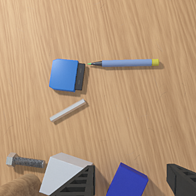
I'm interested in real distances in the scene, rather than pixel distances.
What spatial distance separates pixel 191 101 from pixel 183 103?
1.1 centimetres

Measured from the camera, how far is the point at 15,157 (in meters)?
0.272

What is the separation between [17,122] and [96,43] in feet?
0.482

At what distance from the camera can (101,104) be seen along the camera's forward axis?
0.910 feet

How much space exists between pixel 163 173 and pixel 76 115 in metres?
0.127

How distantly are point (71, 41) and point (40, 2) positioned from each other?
75mm

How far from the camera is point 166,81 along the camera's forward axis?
0.271 metres

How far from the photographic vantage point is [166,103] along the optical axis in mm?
267

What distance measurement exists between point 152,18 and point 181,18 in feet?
0.121

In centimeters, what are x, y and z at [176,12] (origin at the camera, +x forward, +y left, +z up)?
(28.1, -10.1, 11.0)

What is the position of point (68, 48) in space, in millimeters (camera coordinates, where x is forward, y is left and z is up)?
(293, 40, 66)

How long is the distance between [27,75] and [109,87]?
113 mm

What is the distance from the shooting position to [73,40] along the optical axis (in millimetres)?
293

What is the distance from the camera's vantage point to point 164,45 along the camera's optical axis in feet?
0.908

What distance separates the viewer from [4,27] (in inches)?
12.18

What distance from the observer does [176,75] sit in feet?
0.886

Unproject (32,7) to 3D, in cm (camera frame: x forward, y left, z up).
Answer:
(30.8, 9.2, 12.8)

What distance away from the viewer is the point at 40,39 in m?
0.300
